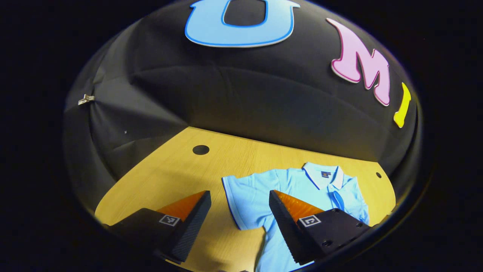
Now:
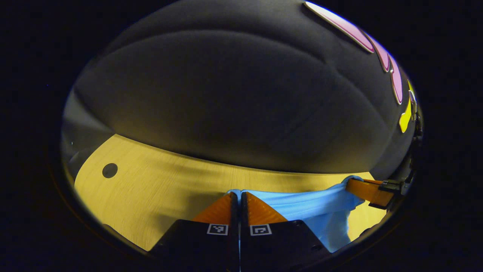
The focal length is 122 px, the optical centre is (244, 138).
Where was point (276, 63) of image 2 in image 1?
[320, 98]
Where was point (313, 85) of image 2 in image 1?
[331, 105]
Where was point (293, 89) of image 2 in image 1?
[324, 107]
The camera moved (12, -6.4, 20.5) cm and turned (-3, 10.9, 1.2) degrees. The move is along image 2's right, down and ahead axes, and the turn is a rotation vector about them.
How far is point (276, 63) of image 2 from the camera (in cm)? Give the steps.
In image 1: (320, 98)
Lens distortion: too large to triangulate
Estimated depth ~ 9.0 cm
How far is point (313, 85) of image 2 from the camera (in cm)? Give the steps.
In image 1: (331, 105)
Lens distortion: too large to triangulate
Estimated depth ~ 10.2 cm
